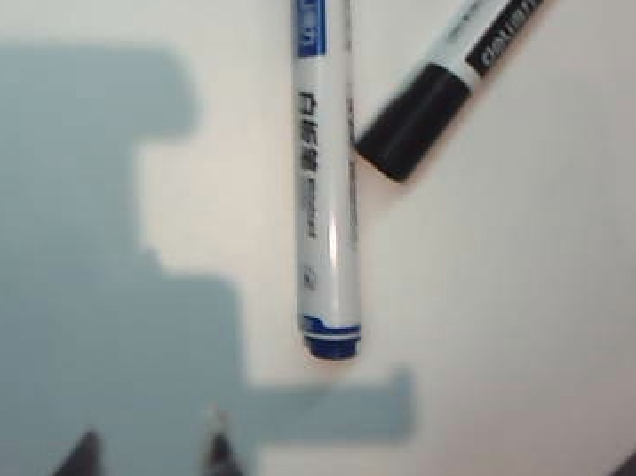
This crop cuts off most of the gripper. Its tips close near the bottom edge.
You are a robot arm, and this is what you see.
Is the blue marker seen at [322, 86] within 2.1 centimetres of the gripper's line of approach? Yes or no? no
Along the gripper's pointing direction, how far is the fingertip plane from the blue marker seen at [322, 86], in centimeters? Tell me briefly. Around 13.1 centimetres forward.
